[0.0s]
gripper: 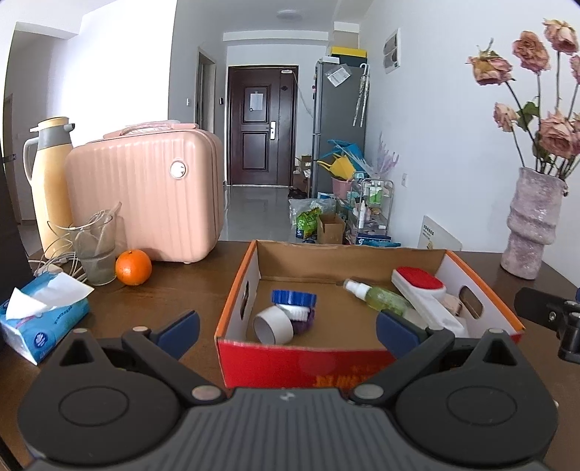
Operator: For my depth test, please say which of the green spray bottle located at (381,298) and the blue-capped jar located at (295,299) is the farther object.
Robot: The green spray bottle
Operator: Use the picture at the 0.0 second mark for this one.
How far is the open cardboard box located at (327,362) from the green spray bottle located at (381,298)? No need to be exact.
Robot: 17 centimeters
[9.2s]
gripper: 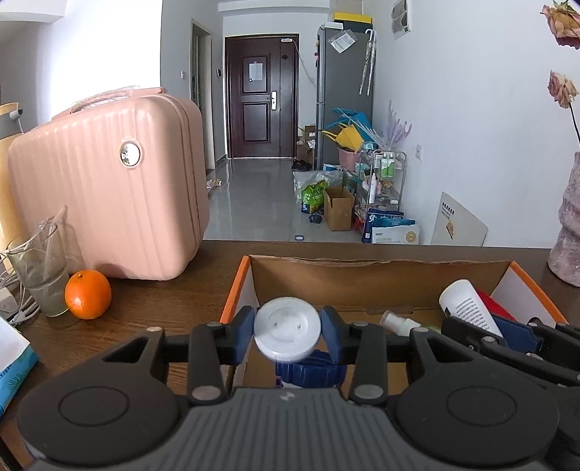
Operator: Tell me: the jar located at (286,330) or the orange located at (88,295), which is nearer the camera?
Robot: The jar
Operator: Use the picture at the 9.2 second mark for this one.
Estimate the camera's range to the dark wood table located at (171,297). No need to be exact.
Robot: 32 centimeters
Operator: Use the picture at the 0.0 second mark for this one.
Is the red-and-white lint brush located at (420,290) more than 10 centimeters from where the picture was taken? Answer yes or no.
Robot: Yes
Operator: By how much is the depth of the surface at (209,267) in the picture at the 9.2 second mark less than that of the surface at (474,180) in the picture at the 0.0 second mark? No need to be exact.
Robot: 62 centimeters
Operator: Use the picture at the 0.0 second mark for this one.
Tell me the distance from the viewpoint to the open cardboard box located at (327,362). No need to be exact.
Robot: 22 centimeters
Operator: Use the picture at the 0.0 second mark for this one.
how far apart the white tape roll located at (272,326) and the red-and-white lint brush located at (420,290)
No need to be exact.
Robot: 19 centimeters
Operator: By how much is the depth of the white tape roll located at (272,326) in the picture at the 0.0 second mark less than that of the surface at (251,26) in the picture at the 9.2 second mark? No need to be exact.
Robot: 320 centimeters
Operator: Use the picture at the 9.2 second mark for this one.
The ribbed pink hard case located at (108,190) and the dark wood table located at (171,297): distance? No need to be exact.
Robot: 15 centimeters
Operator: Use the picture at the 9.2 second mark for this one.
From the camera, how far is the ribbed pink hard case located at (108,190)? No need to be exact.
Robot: 27 centimeters
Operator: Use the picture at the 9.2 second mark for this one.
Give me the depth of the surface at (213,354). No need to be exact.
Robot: 8 centimeters
